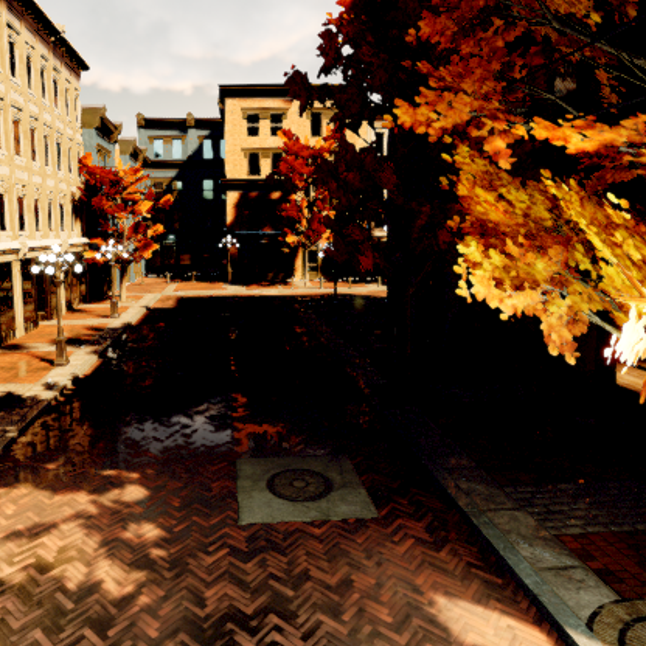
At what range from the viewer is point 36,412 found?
10732mm

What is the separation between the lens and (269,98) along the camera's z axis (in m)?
36.3

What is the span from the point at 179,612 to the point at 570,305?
16.9 ft

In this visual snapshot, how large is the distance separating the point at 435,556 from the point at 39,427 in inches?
326

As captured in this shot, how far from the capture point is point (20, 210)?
18.3m

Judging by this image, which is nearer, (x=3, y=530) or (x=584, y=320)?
(x=584, y=320)

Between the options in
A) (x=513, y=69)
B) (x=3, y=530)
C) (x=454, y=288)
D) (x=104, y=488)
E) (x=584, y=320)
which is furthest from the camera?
(x=454, y=288)

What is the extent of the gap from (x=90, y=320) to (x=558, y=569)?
20.5 metres

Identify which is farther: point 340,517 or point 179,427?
point 179,427

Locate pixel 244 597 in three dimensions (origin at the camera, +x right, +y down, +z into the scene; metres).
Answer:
(-0.95, 3.12, 5.97)

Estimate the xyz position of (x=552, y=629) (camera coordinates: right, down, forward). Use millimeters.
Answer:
(2327, 3161, 5897)

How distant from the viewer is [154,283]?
38687 mm

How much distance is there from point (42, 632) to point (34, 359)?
1198 centimetres

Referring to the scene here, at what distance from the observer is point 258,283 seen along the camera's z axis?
124ft

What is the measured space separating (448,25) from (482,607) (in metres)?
6.53

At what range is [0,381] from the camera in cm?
1292

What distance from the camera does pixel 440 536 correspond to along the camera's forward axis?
7.38 meters

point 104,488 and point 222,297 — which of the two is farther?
point 222,297

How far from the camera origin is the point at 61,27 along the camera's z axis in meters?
20.5

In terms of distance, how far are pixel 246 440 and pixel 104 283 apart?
78.1 feet

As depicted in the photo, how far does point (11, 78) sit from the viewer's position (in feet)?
55.8

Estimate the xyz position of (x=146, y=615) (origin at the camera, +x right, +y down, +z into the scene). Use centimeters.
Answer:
(-198, 319, 558)

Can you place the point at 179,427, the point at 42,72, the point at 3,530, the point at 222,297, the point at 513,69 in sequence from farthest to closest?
the point at 222,297, the point at 42,72, the point at 179,427, the point at 3,530, the point at 513,69
